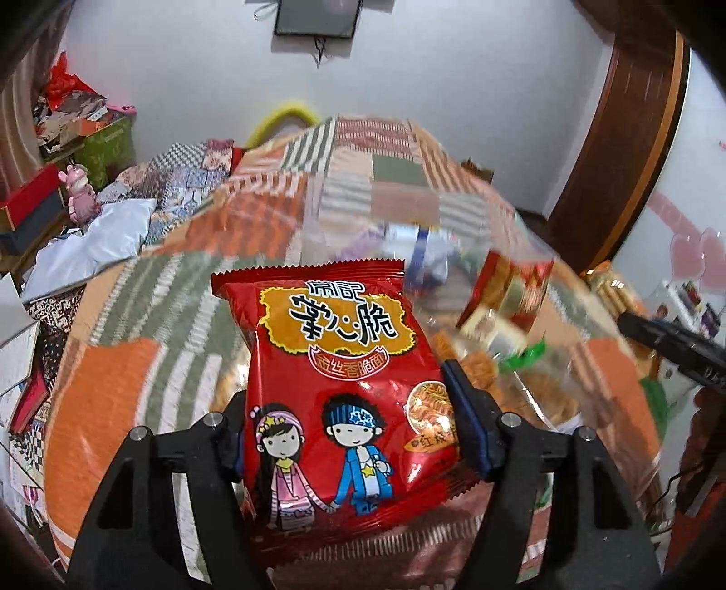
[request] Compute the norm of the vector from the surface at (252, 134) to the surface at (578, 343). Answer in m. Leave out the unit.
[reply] 1.67
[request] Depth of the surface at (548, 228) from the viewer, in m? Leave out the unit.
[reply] 2.02
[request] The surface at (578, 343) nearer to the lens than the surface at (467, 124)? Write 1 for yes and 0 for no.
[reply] 1
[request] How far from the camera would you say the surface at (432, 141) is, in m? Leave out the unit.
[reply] 0.73
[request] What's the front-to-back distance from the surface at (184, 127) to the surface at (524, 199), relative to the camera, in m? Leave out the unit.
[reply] 0.82
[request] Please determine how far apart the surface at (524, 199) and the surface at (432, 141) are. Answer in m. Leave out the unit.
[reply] 1.70
